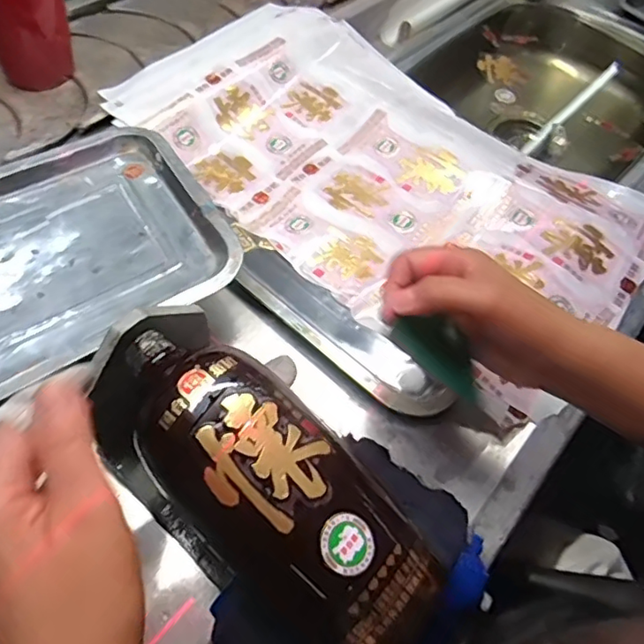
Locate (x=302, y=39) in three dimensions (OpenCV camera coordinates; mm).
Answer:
(-24, -351, 669)

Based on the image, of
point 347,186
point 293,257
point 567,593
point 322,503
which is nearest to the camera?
point 322,503

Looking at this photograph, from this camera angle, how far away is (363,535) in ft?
0.969

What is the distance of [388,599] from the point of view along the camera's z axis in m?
0.290

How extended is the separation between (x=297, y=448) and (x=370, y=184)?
360 mm

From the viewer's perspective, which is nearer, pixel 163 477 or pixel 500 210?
pixel 163 477

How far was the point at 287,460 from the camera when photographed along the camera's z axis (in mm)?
297

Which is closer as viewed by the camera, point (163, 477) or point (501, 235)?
point (163, 477)

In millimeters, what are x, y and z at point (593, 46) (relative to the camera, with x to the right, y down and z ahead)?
(427, -436, 869)

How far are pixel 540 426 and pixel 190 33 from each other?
593mm

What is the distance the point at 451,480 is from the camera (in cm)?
43.5

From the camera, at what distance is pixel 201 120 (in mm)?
590

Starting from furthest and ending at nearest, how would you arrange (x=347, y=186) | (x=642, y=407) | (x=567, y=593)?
1. (x=347, y=186)
2. (x=567, y=593)
3. (x=642, y=407)

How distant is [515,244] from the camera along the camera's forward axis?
0.542 meters

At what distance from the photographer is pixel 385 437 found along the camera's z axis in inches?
17.63

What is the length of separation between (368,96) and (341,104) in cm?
3.4

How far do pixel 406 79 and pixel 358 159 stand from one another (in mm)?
157

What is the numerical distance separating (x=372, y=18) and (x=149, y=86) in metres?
0.353

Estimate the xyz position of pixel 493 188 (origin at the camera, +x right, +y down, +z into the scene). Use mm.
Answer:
(176, -139, 583)

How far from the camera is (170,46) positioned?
0.654m

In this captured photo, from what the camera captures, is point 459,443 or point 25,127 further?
point 25,127

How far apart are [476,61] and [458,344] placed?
1.740 ft

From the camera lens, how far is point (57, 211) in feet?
1.560
